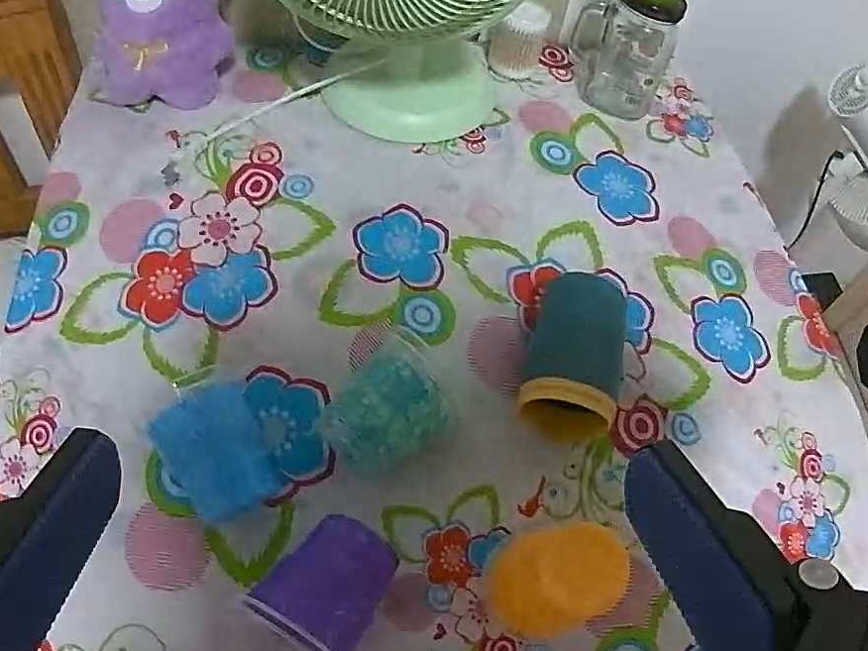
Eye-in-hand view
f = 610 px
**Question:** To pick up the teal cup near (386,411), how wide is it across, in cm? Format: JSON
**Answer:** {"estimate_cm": 7.2}

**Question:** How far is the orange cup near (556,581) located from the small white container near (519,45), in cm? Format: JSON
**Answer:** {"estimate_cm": 50.7}

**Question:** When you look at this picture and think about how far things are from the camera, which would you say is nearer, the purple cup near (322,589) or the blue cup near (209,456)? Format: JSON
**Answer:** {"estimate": "purple cup"}

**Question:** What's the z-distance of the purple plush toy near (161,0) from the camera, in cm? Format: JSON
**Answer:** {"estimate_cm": 49.3}

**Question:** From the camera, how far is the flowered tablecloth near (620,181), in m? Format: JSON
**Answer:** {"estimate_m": 0.543}

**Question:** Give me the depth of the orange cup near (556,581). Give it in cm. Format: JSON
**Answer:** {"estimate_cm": 26.8}

